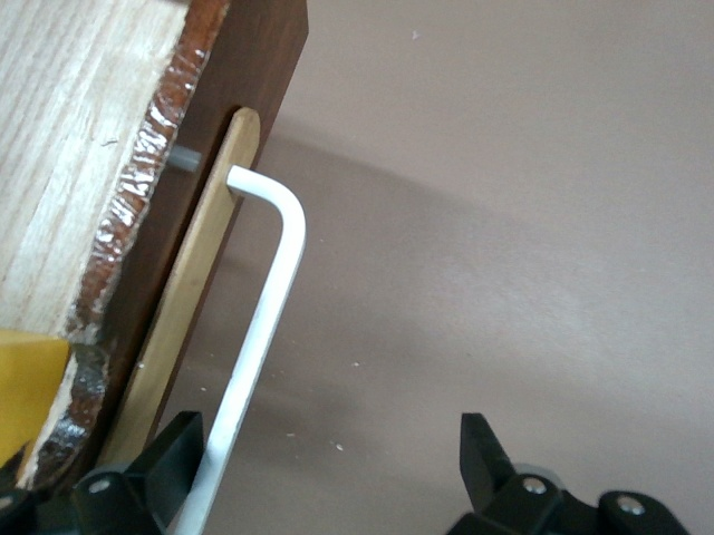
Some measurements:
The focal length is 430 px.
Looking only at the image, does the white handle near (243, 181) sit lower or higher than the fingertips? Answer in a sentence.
The white handle near (243, 181) is higher in the image.
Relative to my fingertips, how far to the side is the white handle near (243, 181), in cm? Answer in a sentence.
The TCP must translate sideways to align with the white handle near (243, 181), by 3.1 cm to the left.
